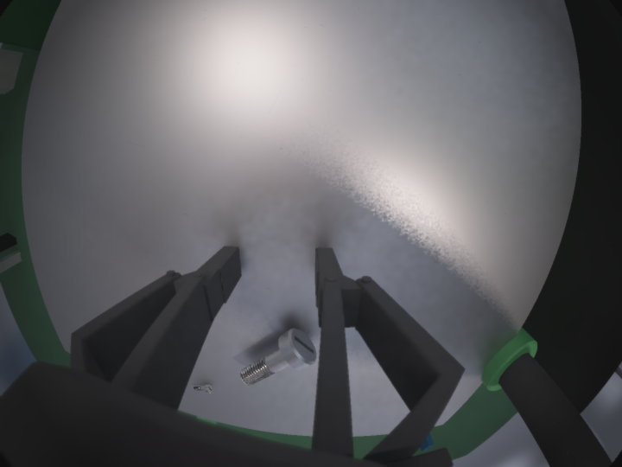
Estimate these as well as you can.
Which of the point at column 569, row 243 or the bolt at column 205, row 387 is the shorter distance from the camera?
the bolt at column 205, row 387
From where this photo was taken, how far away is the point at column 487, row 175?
about 13.6 cm
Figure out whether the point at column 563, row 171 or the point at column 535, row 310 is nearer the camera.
the point at column 563, row 171
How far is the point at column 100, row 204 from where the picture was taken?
about 13.5 cm
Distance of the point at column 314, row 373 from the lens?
about 18.6 cm
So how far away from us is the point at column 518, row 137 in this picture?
about 12.6 cm
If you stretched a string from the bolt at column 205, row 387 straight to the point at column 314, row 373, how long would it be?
about 11.4 cm
